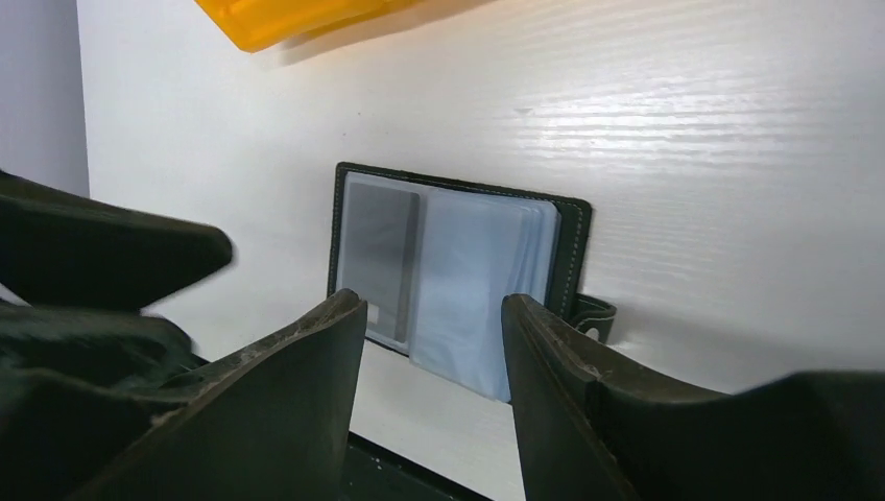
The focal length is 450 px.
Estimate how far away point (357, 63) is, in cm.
26.8
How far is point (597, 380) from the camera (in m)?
0.076
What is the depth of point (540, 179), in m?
0.208
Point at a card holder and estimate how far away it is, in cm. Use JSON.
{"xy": [447, 244], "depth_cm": 23.6}
